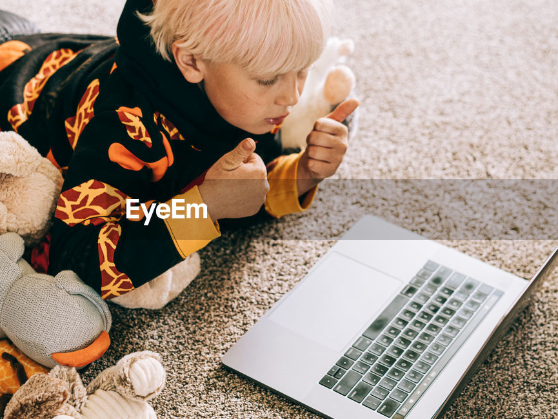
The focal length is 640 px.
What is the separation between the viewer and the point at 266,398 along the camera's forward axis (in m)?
0.71

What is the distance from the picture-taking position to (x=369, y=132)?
111 centimetres

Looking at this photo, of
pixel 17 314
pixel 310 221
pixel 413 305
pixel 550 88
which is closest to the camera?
pixel 17 314

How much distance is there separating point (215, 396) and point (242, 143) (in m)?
0.29

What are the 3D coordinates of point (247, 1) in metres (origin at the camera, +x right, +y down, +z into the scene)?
(-0.03, -0.22, 0.67)

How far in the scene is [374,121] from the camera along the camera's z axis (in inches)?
44.4

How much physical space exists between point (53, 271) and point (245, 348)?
242 mm

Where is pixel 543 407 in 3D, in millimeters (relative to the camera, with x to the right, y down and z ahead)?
(296, 222, 738)

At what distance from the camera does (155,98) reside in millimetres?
748

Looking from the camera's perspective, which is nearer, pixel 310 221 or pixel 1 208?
pixel 1 208

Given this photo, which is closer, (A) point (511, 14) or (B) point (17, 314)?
(B) point (17, 314)

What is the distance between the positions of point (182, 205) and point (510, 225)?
0.50 m

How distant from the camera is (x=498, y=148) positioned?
43.3 inches

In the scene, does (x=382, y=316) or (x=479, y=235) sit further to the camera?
(x=479, y=235)

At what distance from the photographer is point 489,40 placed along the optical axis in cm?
134

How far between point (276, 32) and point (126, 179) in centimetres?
24

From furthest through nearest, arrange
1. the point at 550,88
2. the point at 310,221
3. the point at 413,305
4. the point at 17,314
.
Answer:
1. the point at 550,88
2. the point at 310,221
3. the point at 413,305
4. the point at 17,314

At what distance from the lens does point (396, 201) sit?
0.99m

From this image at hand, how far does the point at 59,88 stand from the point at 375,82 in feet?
1.99

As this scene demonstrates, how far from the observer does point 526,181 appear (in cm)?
104

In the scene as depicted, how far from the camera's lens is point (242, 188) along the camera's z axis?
760mm

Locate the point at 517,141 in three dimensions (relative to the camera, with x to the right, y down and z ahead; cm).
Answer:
(41, -12, 112)

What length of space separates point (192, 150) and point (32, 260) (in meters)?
0.25
